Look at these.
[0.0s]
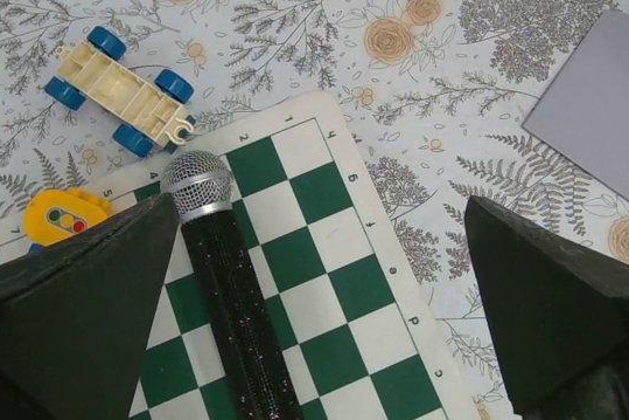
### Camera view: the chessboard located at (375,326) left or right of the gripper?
For the chessboard located at (375,326), it's right.

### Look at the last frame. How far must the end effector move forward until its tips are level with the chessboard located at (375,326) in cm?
Looks like 4.7 centimetres.

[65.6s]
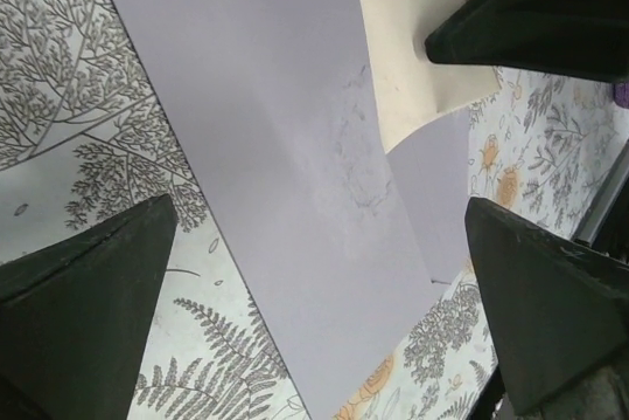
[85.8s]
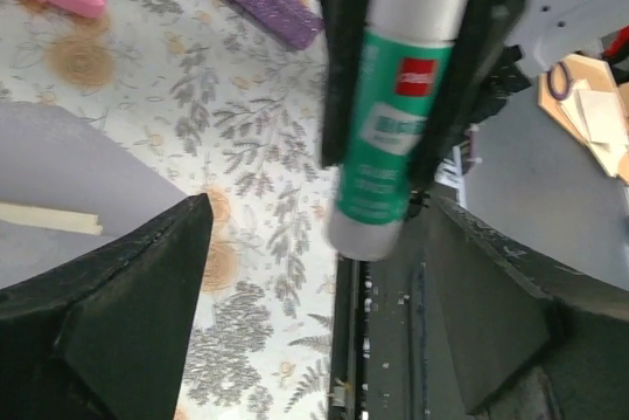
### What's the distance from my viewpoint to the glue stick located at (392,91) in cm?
Maybe 11.2 centimetres.

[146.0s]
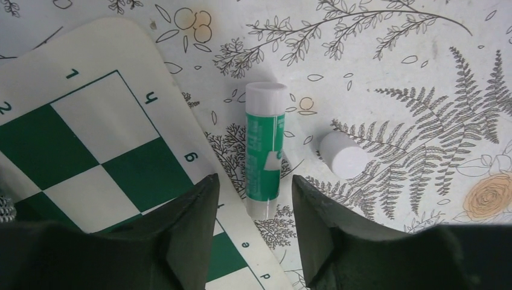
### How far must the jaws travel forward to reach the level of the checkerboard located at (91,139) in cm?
0.7 centimetres more.

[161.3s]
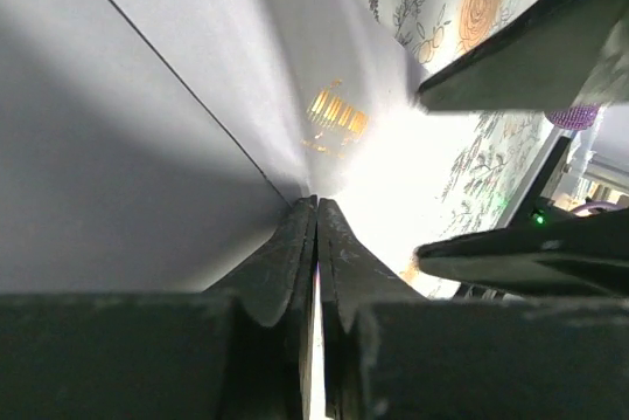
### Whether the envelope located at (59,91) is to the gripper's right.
No

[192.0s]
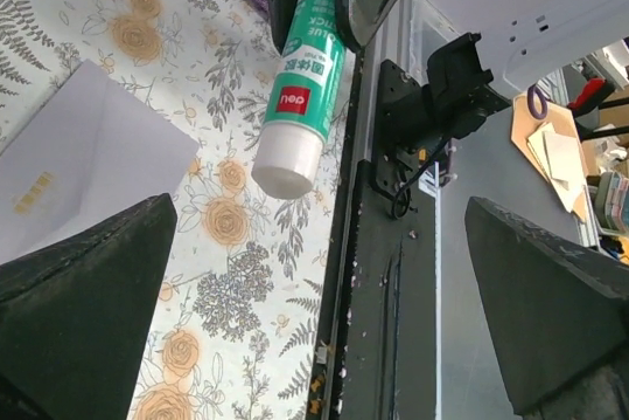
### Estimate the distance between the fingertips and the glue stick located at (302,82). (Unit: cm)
Approximately 3.7 centimetres.

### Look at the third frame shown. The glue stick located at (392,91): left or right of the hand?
I'm going with right.

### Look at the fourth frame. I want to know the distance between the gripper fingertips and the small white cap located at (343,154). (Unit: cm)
5.2 centimetres in a straight line.

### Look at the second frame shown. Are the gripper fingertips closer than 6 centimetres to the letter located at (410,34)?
No

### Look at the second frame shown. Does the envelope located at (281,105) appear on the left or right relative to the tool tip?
Left, judging by the image.

